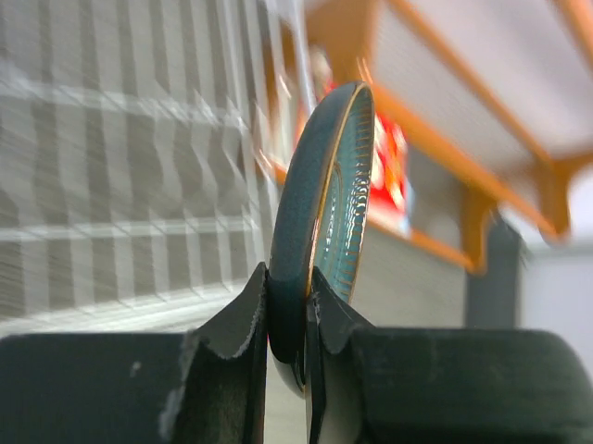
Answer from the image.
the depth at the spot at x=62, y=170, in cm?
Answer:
~29.2 cm
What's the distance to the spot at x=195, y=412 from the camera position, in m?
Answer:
~0.032 m
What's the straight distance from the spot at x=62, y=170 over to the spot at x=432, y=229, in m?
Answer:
~0.537 m
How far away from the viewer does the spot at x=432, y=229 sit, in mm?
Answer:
~621 mm
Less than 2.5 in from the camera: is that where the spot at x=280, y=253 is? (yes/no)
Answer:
No
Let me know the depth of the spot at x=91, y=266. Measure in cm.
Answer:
~29.6 cm
